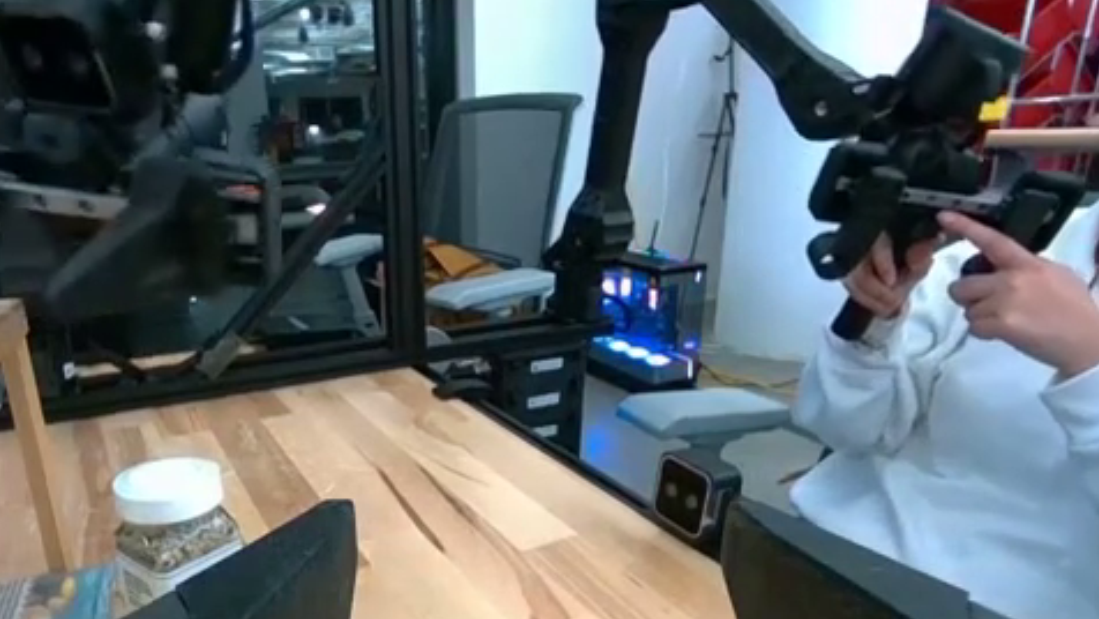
Can you tell me whether the white lid or the white shirt at (998, 476) is closer to the camera? Answer: white lid
What's the white lid's width (m)? Answer: 0.043
Guess how far the white-lidded jar is from the lens. [m] Answer: 0.316
